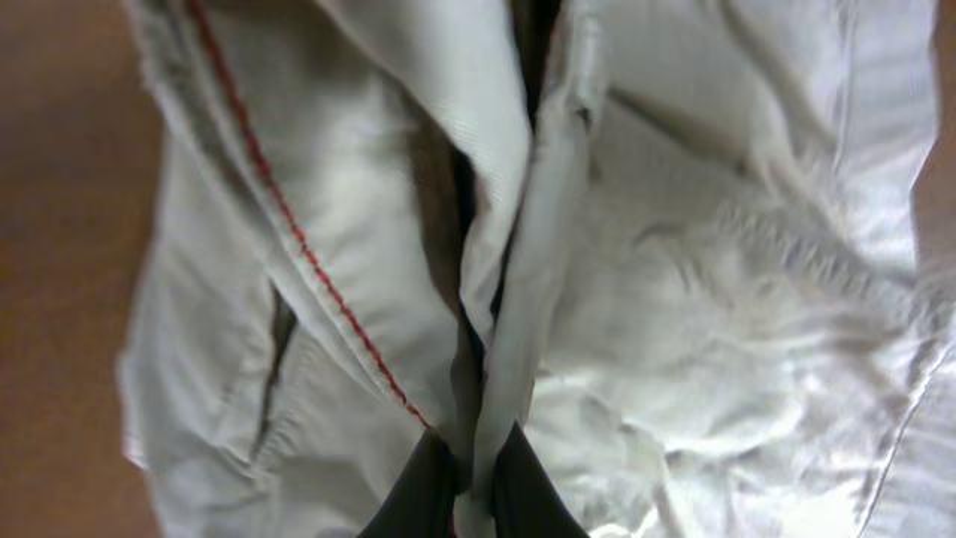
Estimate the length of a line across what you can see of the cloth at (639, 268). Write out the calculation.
Physical span ≈ 37.2 cm
Endpoints: (145, 268), (914, 268)
Span in the image = 914 − 145 = 769 px
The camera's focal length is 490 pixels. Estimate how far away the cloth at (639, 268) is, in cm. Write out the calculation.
Distance from the camera = focal length × physical span / span in the image = 490 × 37.2 / 769 = 23.7 cm
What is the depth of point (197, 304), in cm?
25.6
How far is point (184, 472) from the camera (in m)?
0.259
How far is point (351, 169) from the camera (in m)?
0.214
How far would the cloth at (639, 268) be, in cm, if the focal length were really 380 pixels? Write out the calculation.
Distance from the camera = focal length × physical span / span in the image = 380 × 37.2 / 769 = 18.4 cm
